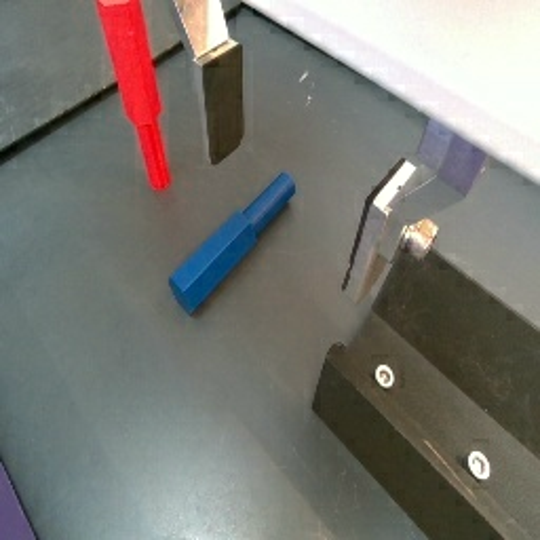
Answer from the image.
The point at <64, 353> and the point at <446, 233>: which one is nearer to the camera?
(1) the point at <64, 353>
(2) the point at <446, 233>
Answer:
(1) the point at <64, 353>
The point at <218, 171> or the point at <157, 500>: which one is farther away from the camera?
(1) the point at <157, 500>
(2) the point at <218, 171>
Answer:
(2) the point at <218, 171>
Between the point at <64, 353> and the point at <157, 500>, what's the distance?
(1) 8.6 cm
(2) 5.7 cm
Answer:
(1) 8.6 cm
